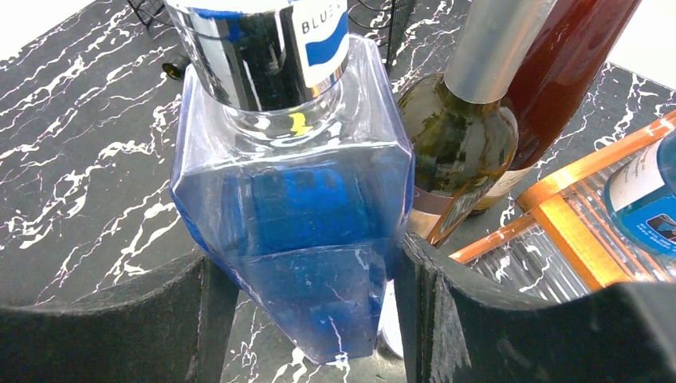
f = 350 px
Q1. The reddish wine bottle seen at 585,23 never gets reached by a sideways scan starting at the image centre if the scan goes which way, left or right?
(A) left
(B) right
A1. (A)

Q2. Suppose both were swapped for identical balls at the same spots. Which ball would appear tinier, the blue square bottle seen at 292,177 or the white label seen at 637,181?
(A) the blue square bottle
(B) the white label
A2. (B)

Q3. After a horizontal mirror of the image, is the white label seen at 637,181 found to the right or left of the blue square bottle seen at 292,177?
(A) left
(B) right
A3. (A)

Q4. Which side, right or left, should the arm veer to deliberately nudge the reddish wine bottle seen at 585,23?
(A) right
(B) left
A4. (A)

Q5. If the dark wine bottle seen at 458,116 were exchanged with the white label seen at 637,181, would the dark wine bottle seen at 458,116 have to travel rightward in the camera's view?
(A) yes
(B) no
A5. (A)

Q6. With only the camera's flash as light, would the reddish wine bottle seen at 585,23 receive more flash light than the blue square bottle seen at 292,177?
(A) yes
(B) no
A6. (B)

